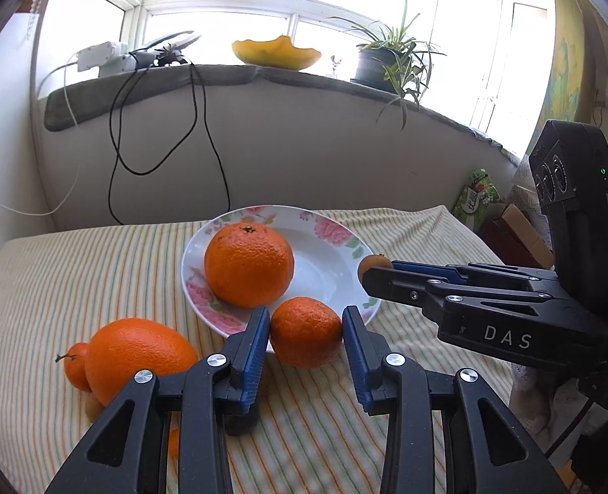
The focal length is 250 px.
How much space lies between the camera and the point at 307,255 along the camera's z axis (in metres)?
0.262

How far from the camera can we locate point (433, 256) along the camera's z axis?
319 millimetres

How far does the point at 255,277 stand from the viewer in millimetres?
173

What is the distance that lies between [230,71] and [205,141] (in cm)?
13.4

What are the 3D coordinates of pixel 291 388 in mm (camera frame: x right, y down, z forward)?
(-9, 101, 158)

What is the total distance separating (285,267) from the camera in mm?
188

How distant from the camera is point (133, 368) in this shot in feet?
0.315

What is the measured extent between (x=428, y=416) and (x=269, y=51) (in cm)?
48.8

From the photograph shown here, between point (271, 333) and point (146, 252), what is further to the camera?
point (146, 252)

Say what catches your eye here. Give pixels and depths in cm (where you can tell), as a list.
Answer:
- smaller stemmed tangerine (76,366)
- striped cloth (67,279)
- white floral plate (335,271): 24.7 cm
- potted plant (386,62)
- small tangerine (306,332): 10.9 cm
- small brown fruit (374,262): 15.7 cm

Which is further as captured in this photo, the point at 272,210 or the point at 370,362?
the point at 272,210

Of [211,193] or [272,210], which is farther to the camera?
[211,193]

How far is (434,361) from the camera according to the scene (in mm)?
186

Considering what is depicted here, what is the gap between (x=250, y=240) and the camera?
0.181 m

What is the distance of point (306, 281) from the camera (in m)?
0.238

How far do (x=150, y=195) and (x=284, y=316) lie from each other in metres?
0.435

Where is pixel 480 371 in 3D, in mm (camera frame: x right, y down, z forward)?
(172, 121, 175)

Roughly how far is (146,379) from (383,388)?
7.7 cm
